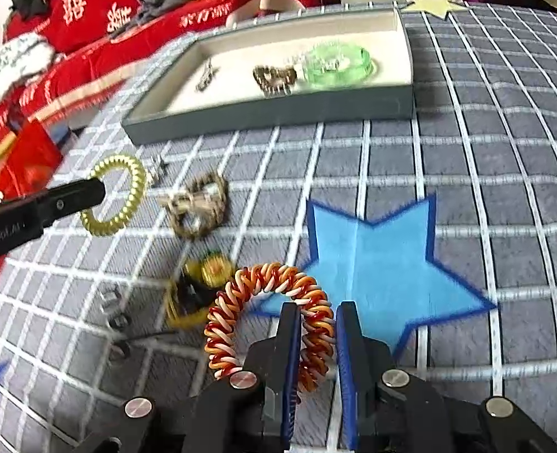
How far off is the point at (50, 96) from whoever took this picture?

Roughly 1353 millimetres from the viewpoint.

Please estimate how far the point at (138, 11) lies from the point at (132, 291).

They're about 1580 millimetres apart.

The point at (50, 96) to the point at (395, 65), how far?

About 1719 millimetres apart.

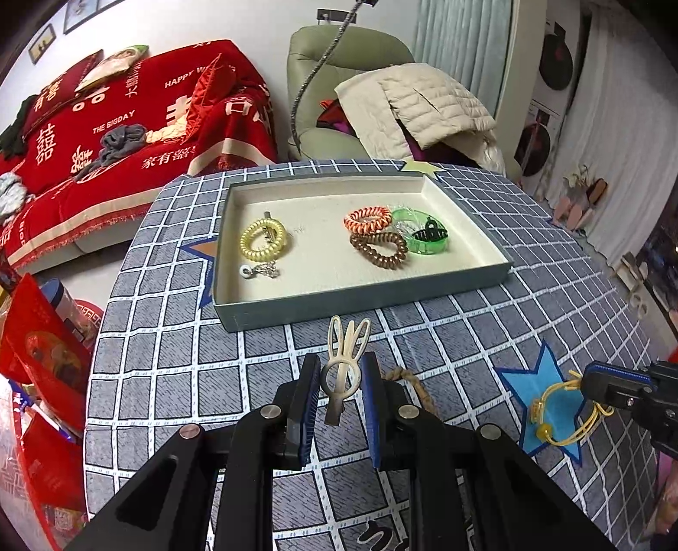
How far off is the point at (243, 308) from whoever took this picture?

Roughly 183 millimetres from the viewpoint.

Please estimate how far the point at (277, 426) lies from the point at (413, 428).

They're about 42 millimetres apart.

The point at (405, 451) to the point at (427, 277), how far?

About 167 millimetres apart.

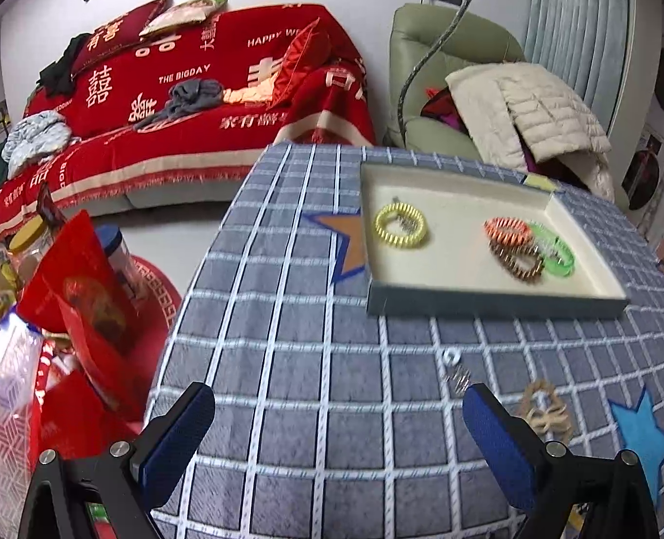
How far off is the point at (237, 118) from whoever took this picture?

Roughly 927 millimetres from the viewpoint.

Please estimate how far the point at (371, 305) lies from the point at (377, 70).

They're about 1604 millimetres apart.

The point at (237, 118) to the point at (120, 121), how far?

About 963 millimetres apart.

